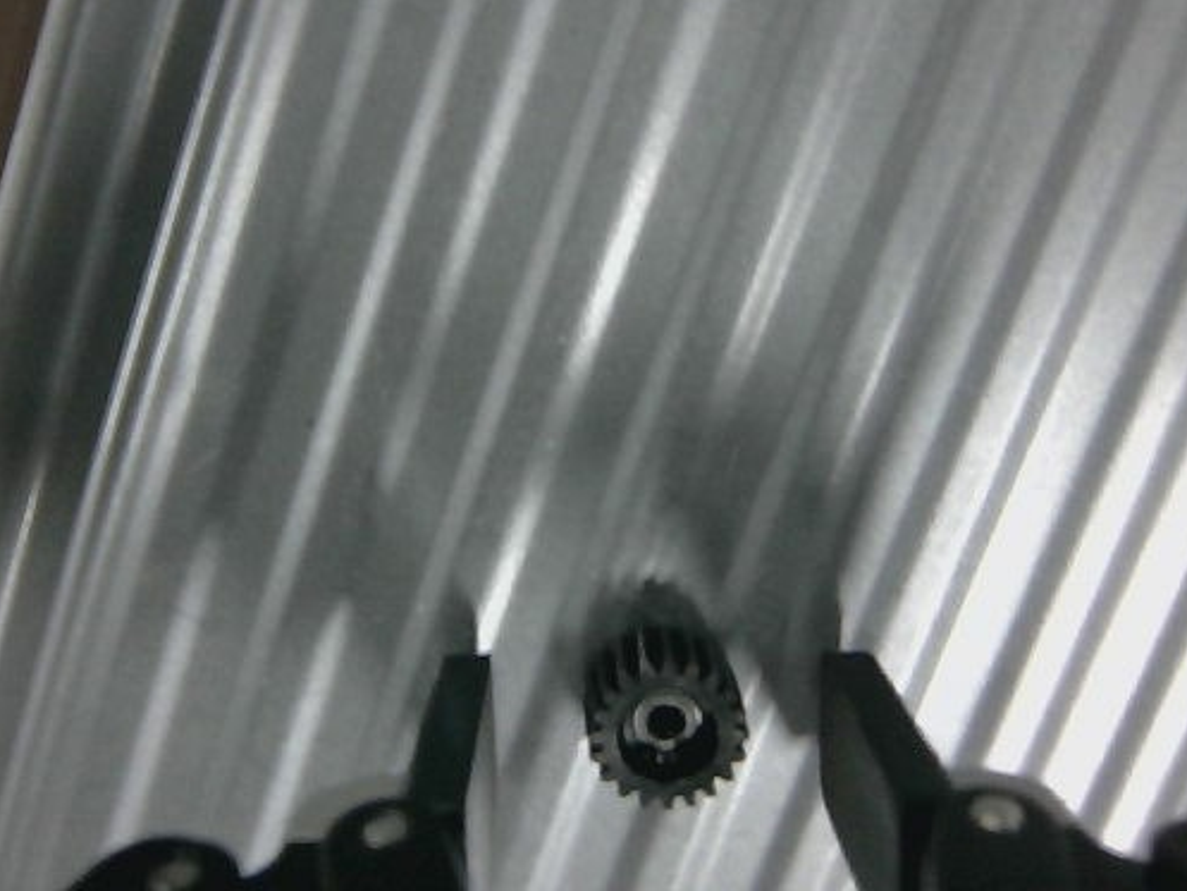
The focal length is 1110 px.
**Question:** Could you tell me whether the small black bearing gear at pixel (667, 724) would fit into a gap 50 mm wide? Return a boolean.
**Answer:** true

